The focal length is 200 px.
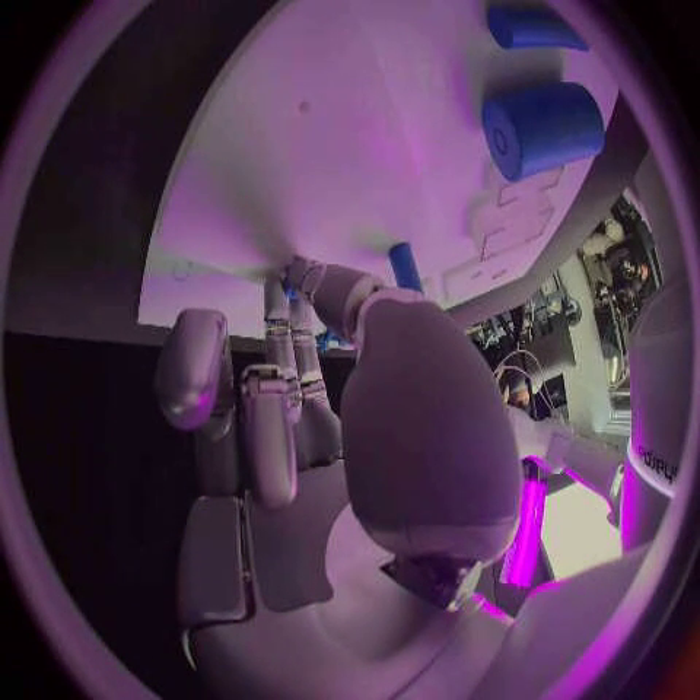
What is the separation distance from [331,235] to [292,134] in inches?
2.44

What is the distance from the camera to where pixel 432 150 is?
7.3cm

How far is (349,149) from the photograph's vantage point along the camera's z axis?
2.73 inches

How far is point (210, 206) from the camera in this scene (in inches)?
2.78

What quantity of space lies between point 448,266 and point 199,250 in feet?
0.72

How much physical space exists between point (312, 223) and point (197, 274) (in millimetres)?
82

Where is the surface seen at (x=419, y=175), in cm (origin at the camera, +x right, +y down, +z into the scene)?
(4.1, -7.6, 8.7)

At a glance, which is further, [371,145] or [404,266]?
[404,266]

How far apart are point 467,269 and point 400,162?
15.8 centimetres

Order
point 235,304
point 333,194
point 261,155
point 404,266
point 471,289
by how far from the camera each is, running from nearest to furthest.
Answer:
point 261,155
point 333,194
point 404,266
point 235,304
point 471,289

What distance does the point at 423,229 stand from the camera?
0.13 meters

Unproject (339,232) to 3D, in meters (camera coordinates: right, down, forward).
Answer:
(-0.004, -0.060, 0.117)

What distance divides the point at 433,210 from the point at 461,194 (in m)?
0.02

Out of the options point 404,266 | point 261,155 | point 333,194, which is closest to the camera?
point 261,155

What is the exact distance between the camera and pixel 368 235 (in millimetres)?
125

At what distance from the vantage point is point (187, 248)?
0.276 ft

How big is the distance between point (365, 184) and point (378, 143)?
0.067 ft

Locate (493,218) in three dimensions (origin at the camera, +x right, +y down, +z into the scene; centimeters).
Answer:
(10.4, -7.4, 10.3)

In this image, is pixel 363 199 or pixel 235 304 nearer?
pixel 363 199

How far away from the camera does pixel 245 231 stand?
3.64 inches

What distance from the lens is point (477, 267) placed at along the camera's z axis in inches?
7.39

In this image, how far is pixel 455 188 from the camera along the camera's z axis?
96mm

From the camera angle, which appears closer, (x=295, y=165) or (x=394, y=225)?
(x=295, y=165)
